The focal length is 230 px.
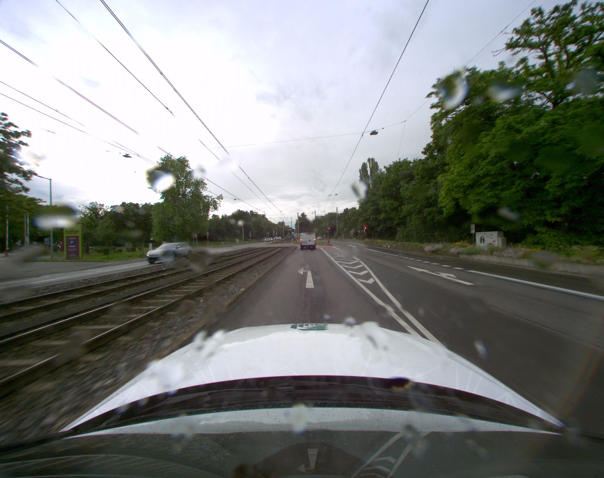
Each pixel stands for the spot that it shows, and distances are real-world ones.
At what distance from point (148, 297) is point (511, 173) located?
18854 millimetres

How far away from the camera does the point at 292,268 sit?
11.5 meters

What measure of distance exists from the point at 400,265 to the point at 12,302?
562 inches

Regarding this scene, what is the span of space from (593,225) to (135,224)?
295 ft

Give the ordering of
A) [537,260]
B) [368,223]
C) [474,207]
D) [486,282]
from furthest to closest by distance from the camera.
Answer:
[368,223]
[474,207]
[537,260]
[486,282]

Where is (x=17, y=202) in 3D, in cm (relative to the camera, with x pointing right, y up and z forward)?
(-1895, 224, 1482)

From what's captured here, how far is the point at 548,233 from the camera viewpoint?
14.5m

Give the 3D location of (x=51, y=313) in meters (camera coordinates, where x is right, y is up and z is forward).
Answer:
(-6.23, -1.82, 5.53)

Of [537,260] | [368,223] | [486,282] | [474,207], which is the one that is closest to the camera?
[486,282]

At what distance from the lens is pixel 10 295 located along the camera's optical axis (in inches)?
277

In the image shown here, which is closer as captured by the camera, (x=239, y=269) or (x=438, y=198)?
(x=239, y=269)

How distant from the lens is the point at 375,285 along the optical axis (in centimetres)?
711

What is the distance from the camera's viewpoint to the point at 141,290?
7.85 m

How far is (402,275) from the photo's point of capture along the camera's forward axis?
880cm

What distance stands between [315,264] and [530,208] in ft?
47.3

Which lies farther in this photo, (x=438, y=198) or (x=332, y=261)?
(x=438, y=198)

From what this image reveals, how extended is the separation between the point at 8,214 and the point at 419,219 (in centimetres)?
3359

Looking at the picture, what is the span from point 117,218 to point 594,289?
91326 millimetres

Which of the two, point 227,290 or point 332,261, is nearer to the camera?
point 227,290

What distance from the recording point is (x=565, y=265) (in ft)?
28.0

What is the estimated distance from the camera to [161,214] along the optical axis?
1431 inches

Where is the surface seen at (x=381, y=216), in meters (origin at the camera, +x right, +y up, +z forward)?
(11.34, 3.21, 34.20)

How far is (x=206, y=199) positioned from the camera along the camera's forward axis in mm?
39581
